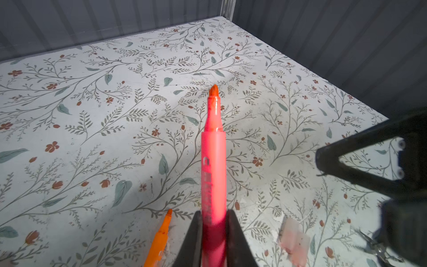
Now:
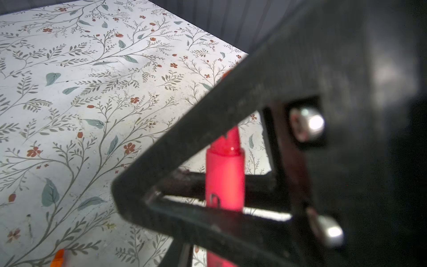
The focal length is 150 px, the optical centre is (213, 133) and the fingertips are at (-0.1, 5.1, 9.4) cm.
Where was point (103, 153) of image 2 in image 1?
[197, 146]
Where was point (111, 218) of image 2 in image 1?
[201, 199]
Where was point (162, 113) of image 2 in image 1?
[242, 123]
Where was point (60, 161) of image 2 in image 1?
[170, 144]
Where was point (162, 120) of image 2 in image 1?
[242, 129]
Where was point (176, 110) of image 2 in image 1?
[254, 122]
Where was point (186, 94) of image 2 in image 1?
[262, 110]
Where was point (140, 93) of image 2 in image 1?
[225, 102]
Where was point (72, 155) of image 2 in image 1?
[177, 141]
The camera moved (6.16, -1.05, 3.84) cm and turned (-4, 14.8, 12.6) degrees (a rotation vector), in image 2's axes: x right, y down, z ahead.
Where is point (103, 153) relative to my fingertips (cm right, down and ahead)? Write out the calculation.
Same point in image 1: (197, 146)
Lens distortion: small
With the camera's turn undone = (197, 146) rotated by (4, -14.8, -12.6) degrees = (159, 144)
Disparity in x = 159 - 103 = 56 px
Pixels from centre = 159 - 213 = -54 px
Depth = (focal length * move right - pixels from centre * move ahead) / disparity = (150 * 6.16 - (-54) * 3.84) / 56 = (924 - (-207.36)) / 56 = 1131.36 / 56 = 20.2 cm
Right of the camera = (x - centre x) * depth / focal length = (103 - 213) * 20.2 / 150 = -14.8 cm
Down from the camera = (y - centre y) * depth / focal length = (153 - 133) * 20.2 / 150 = 2.7 cm
From the fingertips = (right, down, depth) - fingertips = (-14.8, 2.7, 20.2) - (-0.1, 5.1, 9.4) = (-14.7, -2.4, 10.8) cm
Between the fingers? no
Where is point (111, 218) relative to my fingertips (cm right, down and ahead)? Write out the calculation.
Same point in image 1: (201, 199)
Lens distortion: small
With the camera's turn undone = (201, 199) rotated by (4, -14.8, -12.6) degrees = (176, 195)
Disparity in x = 176 - 111 = 65 px
Pixels from centre = 176 - 213 = -37 px
Depth = (focal length * move right - pixels from centre * move ahead) / disparity = (150 * 6.16 - (-37) * 3.84) / 65 = (924 - (-142.08)) / 65 = 1066.08 / 65 = 16.4 cm
Right of the camera ≈ -11.2 cm
Down from the camera ≈ 8.7 cm
From the fingertips = (right, down, depth) - fingertips = (-11.2, 8.7, 16.4) - (-0.1, 5.1, 9.4) = (-11.1, 3.6, 7.0) cm
Between the fingers? no
